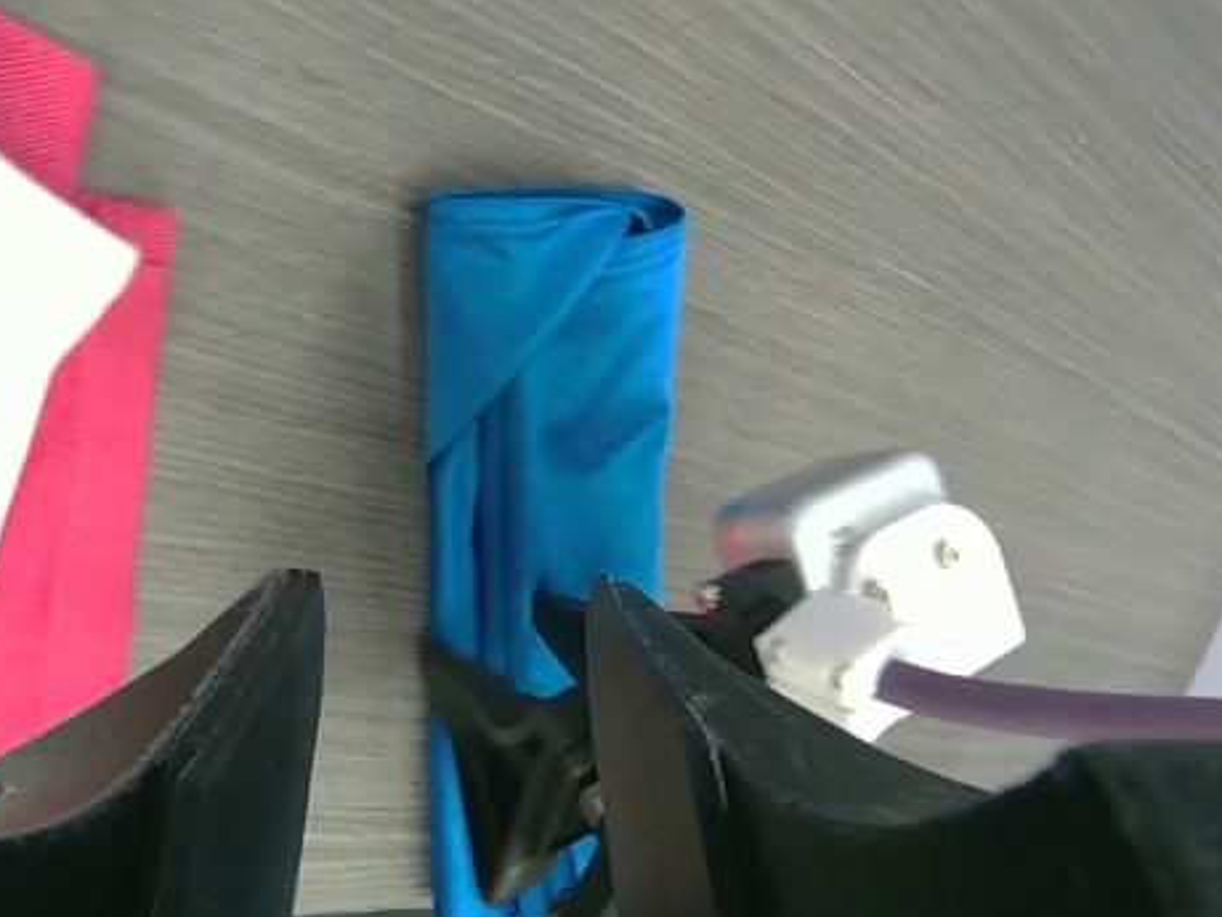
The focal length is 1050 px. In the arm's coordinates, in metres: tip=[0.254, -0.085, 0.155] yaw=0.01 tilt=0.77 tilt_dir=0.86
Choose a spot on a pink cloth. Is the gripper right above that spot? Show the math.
Pink cloth: pixel (51, 636)
Going straight down, the gripper lands at: (156, 389)
Error right in the picture: about -0.033 m
Error up in the picture: about -0.060 m
Picture right, in the arm's axes = (cos(yaw), sin(yaw)) = (cos(0.01), sin(0.01)) = (1.000, 0.010)
Picture up, in the arm's axes = (-sin(yaw), cos(yaw)) = (-0.010, 1.000)
Move = error right * picture right + error up * picture up = -0.033 * (1.000, 0.010) + (-0.060) * (-0.010, 1.000) = (-0.032, -0.060) m
Target = tip + move = (0.254, -0.085) + (-0.032, -0.060) = (0.222, -0.145) m
Distance to move = sqrt((-0.032)^2 + (-0.060)^2) = 0.068 m
Lined up (within 0.02 m)? 0.068 >= 0.02, so no
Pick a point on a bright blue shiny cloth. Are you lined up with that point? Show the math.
Bright blue shiny cloth: pixel (553, 283)
Going straight down, the gripper lands at: (156, 389)
Error right in the picture: about 0.113 m
Error up in the picture: about 0.018 m
Picture right, in the arm's axes = (cos(yaw), sin(yaw)) = (cos(0.01), sin(0.01)) = (1.000, 0.010)
Picture up, in the arm's axes = (-sin(yaw), cos(yaw)) = (-0.010, 1.000)
Move = error right * picture right + error up * picture up = 0.113 * (1.000, 0.010) + 0.018 * (-0.010, 1.000) = (0.113, 0.019) m
Target = tip + move = (0.254, -0.085) + (0.113, 0.019) = (0.367, -0.066) m
Distance to move = sqrt(0.113^2 + 0.019^2) = 0.115 m
Lined up (within 0.02 m)? 0.115 >= 0.02, so no
